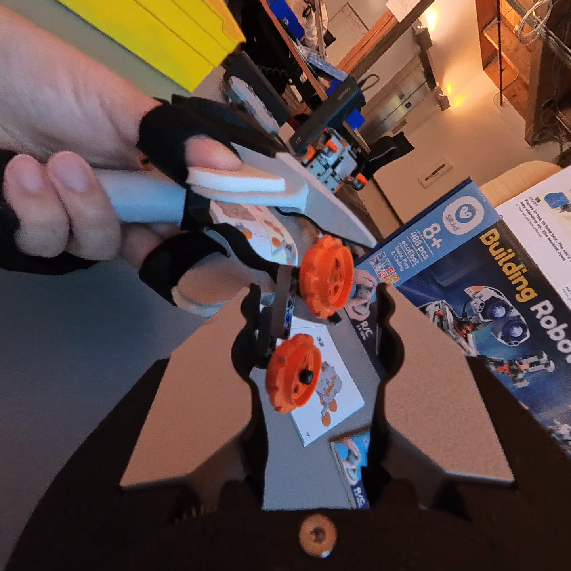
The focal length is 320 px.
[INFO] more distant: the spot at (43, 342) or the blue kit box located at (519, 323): blue kit box located at (519, 323)
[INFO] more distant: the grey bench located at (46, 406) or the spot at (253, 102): spot at (253, 102)
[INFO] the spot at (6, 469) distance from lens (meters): 0.130
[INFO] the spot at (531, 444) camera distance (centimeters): 5.9
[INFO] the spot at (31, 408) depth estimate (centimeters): 14.7
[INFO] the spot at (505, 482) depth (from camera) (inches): 2.1
